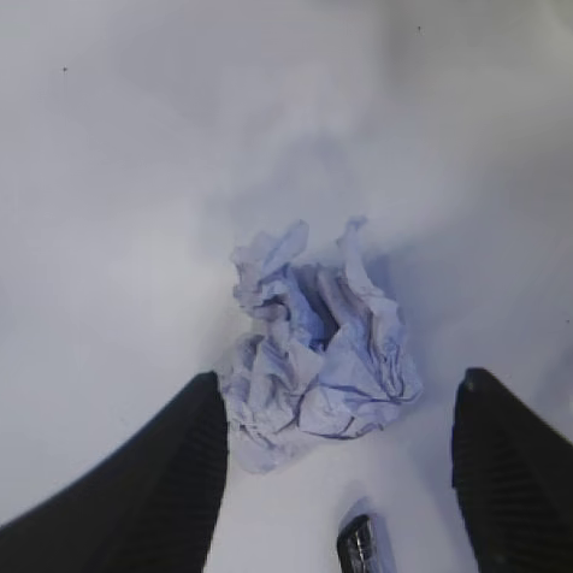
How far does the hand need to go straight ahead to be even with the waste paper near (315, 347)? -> It's 4.1 centimeters.
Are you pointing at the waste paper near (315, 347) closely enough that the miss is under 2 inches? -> yes
